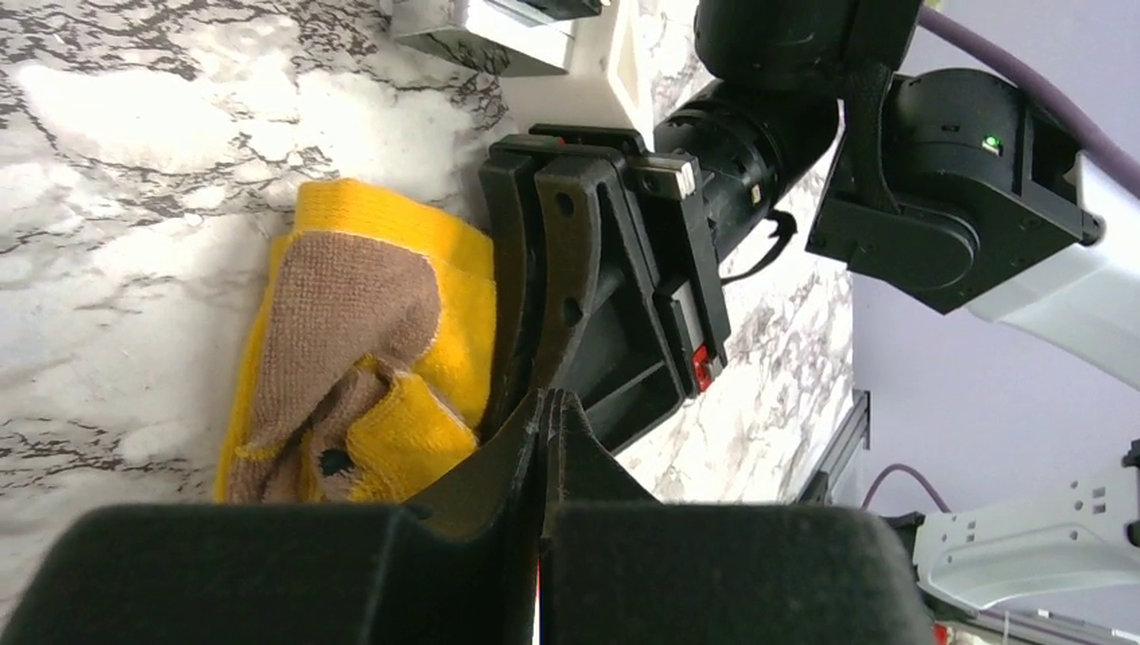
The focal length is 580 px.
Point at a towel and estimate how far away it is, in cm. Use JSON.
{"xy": [366, 362], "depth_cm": 15.8}
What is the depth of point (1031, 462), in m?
0.719
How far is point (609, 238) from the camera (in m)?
0.175
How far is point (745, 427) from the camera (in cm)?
45.7
